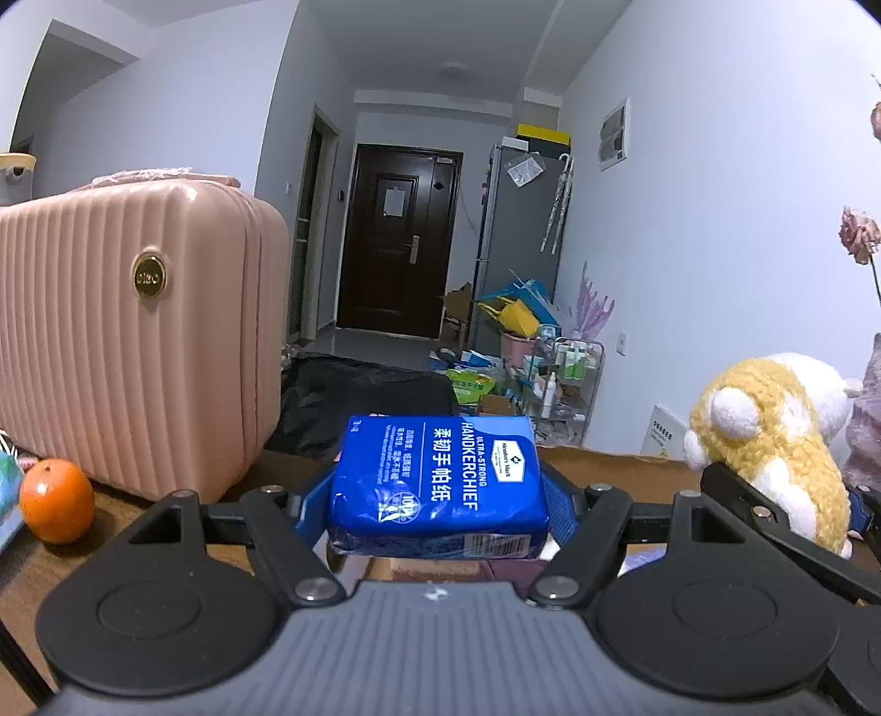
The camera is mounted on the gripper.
> Could you tell me whether the blue tissue pack at (433, 488) would fit into a gap 0.17 m wide?
Yes.
> Seen from the camera, which is farther off, the pink suitcase at (142, 292) or the blue tissue pack at (433, 488)? Reply in plain English.
The pink suitcase.
